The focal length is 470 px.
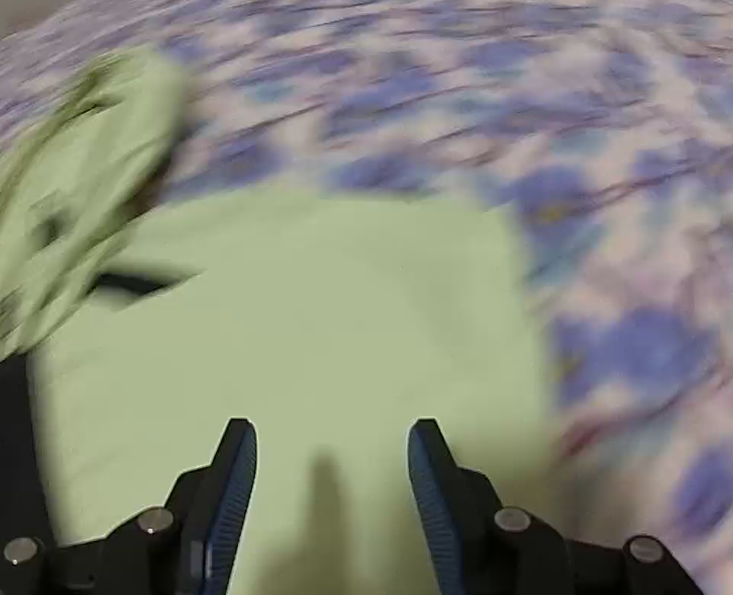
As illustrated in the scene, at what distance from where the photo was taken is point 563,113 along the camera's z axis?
0.794ft

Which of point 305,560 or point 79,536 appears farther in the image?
point 79,536

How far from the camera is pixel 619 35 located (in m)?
0.268

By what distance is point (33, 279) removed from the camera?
0.256 meters

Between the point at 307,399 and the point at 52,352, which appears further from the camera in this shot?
the point at 52,352

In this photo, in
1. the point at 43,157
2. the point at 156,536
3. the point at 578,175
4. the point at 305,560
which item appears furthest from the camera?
the point at 43,157

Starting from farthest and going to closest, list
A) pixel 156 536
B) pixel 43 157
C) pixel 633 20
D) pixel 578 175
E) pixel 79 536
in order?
pixel 43 157 > pixel 633 20 > pixel 578 175 > pixel 79 536 > pixel 156 536

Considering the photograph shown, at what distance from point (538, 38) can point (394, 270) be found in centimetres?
22.2

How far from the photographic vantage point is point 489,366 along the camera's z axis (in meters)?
0.167

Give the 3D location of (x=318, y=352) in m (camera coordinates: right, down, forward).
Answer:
(-0.020, 0.023, 0.193)

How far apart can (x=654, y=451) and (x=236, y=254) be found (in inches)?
8.30

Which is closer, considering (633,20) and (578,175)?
(578,175)

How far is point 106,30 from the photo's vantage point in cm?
48.4

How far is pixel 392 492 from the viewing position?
0.156m

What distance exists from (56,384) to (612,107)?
0.361 metres

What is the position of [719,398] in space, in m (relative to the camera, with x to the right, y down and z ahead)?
(0.142, 0.038, 0.144)

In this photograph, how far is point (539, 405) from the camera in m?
0.153

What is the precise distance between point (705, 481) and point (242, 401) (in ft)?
0.626

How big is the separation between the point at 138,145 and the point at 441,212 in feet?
0.648

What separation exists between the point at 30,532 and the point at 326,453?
0.163 metres

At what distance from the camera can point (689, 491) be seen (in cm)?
13.1

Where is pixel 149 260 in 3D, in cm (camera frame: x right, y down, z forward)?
(-12.3, -2.1, 24.5)

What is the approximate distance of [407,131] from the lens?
0.262 meters
